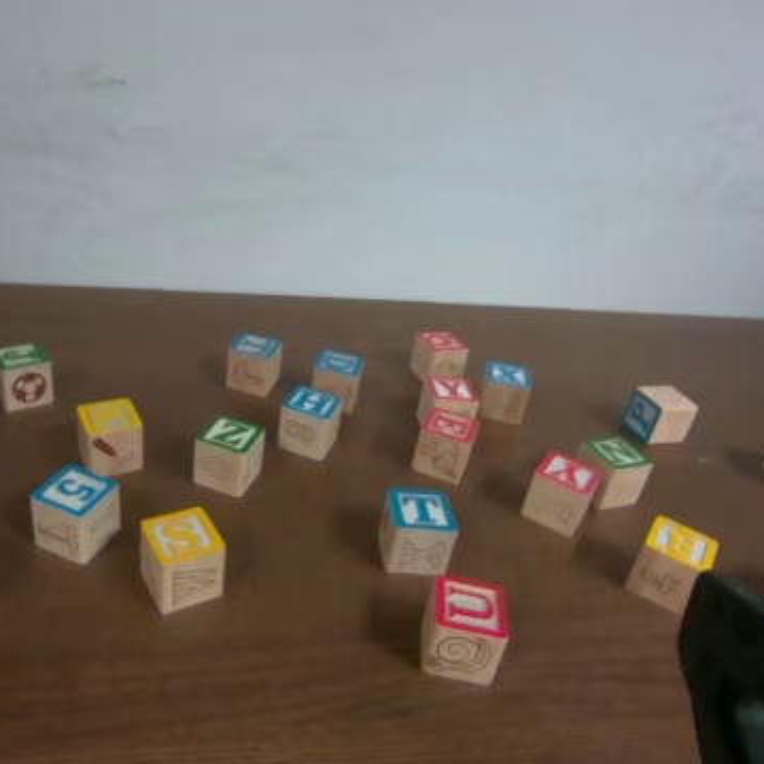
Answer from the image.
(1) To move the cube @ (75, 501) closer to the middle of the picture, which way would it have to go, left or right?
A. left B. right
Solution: B
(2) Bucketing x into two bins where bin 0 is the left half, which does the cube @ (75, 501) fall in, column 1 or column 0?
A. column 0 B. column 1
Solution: A
